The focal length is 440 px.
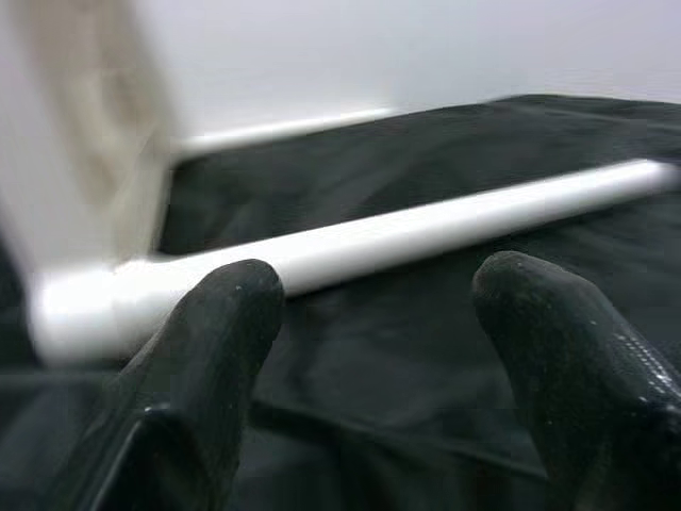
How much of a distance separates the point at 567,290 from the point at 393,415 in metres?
0.132

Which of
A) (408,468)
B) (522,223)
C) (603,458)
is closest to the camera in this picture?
(603,458)

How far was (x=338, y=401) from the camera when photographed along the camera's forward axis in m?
0.191

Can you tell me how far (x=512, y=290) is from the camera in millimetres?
84

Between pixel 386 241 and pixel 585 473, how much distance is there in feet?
0.725

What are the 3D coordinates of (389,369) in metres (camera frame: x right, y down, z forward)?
(0.021, 0.055, 0.200)

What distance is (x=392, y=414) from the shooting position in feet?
0.612

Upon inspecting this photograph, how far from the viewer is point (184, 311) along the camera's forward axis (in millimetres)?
72

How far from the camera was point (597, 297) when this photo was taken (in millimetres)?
70

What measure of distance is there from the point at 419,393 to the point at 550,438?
126mm

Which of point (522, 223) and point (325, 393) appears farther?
point (522, 223)

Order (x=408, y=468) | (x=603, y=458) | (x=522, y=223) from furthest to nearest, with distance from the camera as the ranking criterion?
1. (x=522, y=223)
2. (x=408, y=468)
3. (x=603, y=458)

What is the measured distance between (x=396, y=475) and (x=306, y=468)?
0.038 metres

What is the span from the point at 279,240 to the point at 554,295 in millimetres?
211

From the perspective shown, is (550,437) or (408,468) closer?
(550,437)

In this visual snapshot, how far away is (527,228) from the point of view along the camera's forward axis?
31.9cm

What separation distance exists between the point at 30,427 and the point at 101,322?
0.061 m

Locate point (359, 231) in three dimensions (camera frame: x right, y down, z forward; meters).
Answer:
(0.010, -0.013, 0.281)

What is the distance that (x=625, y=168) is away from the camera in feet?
1.166

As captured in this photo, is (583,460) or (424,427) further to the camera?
(424,427)

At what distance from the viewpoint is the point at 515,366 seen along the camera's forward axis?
0.082 meters

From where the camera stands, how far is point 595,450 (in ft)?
0.202

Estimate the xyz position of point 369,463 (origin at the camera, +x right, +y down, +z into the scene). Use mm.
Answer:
(11, 89, 181)
